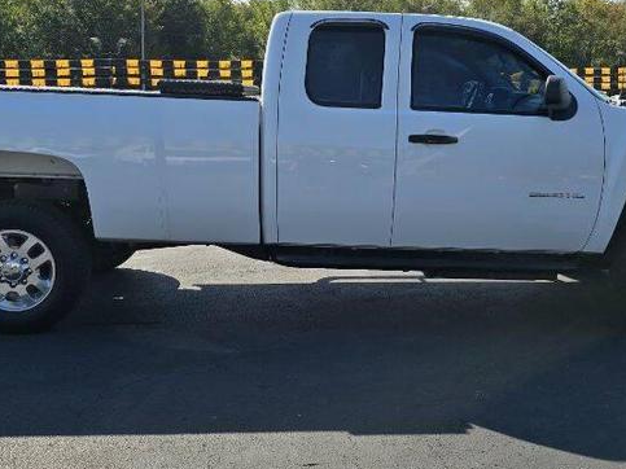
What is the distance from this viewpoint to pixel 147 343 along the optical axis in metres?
5.93

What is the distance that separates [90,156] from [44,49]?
63.0 metres

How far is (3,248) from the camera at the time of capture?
600 cm

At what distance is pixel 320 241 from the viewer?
602 centimetres

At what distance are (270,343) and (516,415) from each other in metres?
1.85

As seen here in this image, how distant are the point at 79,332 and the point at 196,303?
1.11 m

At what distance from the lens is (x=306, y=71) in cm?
597

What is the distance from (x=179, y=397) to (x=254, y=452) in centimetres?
87

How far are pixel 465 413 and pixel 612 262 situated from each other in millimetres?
2036

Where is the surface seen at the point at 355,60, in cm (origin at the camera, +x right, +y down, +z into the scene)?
(29, -117, 600)

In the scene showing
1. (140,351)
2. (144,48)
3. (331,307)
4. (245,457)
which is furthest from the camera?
(144,48)

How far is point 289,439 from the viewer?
14.2ft

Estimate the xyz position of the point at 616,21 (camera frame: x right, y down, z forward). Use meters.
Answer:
(25.16, -17.70, 74.41)

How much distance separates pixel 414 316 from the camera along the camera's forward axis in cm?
668

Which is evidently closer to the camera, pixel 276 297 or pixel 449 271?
pixel 449 271

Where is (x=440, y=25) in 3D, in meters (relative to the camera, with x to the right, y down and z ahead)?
(0.86, -1.42, 6.07)

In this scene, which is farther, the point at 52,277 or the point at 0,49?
the point at 0,49

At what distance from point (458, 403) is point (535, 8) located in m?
76.8

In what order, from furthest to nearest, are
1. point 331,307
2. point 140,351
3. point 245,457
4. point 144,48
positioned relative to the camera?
point 144,48, point 331,307, point 140,351, point 245,457

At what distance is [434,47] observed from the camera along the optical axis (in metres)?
6.04

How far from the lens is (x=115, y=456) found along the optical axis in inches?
162

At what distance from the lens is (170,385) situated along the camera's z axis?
5106 millimetres

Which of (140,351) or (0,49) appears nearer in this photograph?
(140,351)
